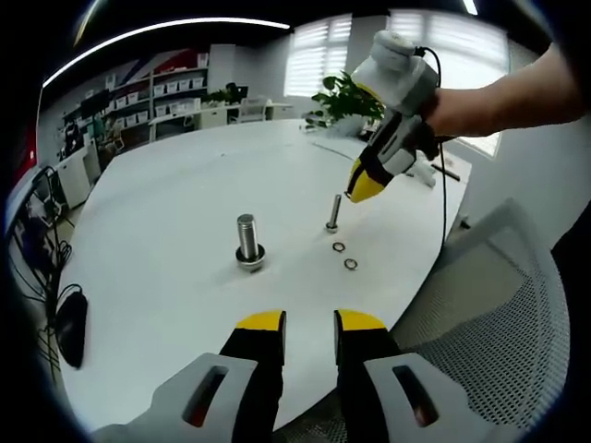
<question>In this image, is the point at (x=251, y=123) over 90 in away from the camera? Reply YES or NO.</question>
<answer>NO</answer>
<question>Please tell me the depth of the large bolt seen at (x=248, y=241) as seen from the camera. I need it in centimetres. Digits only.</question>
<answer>20.2</answer>
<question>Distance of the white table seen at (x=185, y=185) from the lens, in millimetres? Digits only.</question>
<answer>375</answer>
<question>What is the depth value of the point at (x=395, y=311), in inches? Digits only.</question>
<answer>7.7</answer>
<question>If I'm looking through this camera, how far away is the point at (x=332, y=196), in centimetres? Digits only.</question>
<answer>38.7</answer>
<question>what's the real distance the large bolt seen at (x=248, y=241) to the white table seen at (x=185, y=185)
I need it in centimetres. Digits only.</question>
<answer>29.6</answer>
